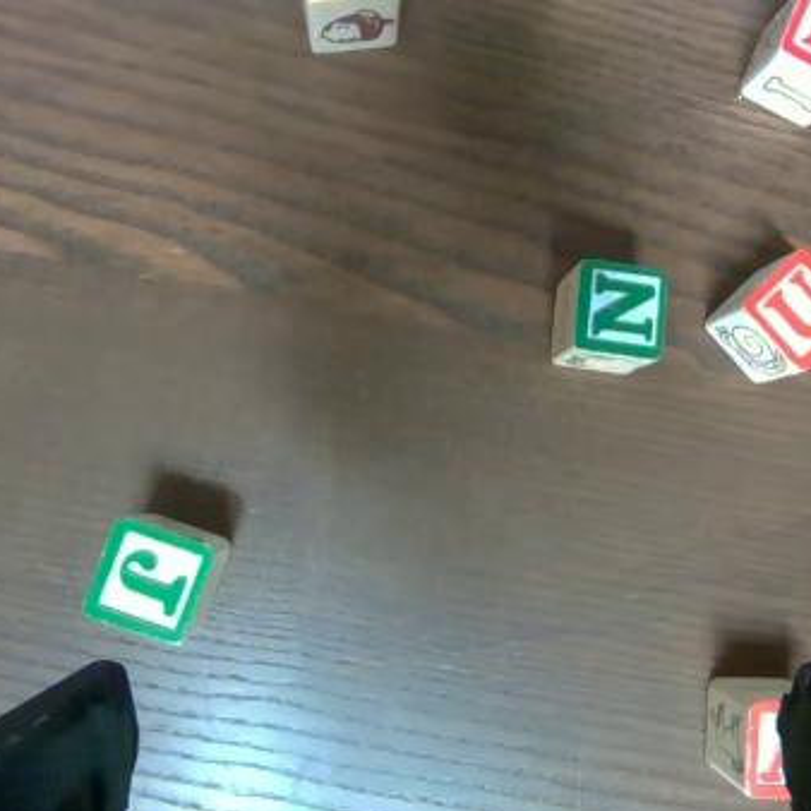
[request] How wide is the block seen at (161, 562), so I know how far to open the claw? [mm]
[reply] 32 millimetres
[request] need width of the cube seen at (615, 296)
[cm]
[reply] 3.5 centimetres
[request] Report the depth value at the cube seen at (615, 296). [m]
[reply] 0.244 metres
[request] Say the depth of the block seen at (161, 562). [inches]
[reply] 8.8 inches
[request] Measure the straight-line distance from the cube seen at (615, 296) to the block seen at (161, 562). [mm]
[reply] 158 millimetres
